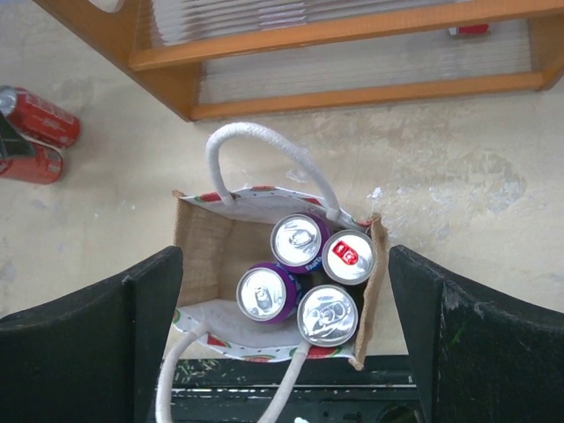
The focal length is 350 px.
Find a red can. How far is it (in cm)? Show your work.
Position in the image: (41, 167)
Edges: (28, 182), (35, 143)
Size in pixels = √((35 − 28)² + (182 − 143)²) = 40 px
Real size ≈ 6.0 cm
Depth = focal length × real size / size in pixels = 350 × 6.0 / 40 = 52.5 cm
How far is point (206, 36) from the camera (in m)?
0.39
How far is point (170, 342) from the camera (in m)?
0.50
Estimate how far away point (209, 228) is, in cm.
42.2
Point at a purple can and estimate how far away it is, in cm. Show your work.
Position in the image: (269, 293)
Edges: (246, 272), (289, 316)
Size in pixels = √((289 − 246)² + (316 − 272)²) = 62 px
Real size ≈ 6.4 cm
Depth = focal length × real size / size in pixels = 350 × 6.4 / 62 = 36.1 cm
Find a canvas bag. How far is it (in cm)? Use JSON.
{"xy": [224, 226], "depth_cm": 46.0}
